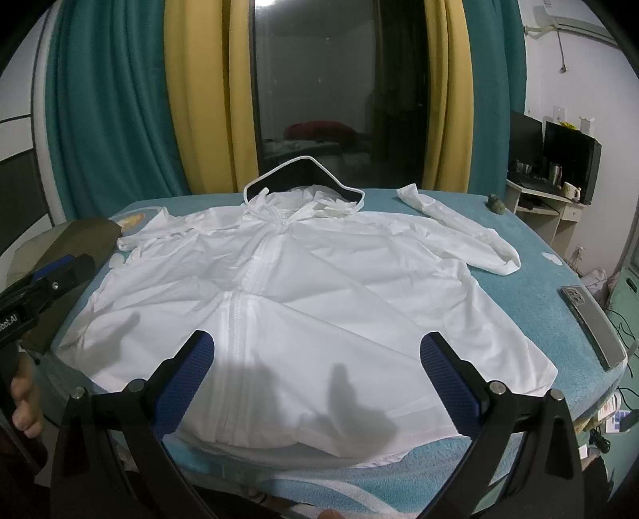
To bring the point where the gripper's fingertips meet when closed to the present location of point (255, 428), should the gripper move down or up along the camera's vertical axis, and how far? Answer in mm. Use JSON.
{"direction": "down", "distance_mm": 91}

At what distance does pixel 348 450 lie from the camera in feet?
0.451

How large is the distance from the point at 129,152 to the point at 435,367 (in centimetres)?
102.0

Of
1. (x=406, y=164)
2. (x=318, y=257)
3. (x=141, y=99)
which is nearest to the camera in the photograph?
(x=318, y=257)

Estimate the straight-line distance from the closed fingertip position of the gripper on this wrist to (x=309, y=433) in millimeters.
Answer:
92

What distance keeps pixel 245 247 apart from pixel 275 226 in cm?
8.8

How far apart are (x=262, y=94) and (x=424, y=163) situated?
2.403 feet

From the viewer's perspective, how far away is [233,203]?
672mm

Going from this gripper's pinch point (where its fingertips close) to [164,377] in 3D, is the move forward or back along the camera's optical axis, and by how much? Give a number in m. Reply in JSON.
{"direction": "back", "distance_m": 0.064}

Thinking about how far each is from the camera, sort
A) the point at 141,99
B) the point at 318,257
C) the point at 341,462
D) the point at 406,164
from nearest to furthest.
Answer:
1. the point at 341,462
2. the point at 318,257
3. the point at 141,99
4. the point at 406,164

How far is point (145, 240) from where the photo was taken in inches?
19.02

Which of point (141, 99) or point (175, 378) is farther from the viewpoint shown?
point (141, 99)

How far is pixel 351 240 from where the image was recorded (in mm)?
435

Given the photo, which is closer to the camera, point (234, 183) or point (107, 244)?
point (107, 244)

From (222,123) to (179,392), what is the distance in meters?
0.804

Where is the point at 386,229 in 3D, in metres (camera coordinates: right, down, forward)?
(0.141, -0.069, 0.478)

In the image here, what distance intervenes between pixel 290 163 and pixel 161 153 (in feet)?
1.590

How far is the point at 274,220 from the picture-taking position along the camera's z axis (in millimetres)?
521

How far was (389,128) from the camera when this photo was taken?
1061mm

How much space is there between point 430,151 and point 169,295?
0.943m

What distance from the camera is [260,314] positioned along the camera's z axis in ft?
0.848

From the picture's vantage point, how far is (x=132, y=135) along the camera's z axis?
0.582m

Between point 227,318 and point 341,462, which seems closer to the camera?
point 341,462

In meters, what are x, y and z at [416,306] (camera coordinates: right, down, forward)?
(0.129, 0.054, 0.296)

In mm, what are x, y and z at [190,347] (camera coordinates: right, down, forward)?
(-50, 33, 85)

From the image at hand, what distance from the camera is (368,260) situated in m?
0.386

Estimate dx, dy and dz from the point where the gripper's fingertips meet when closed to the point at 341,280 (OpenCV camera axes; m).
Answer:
(0.034, -0.014, 0.220)
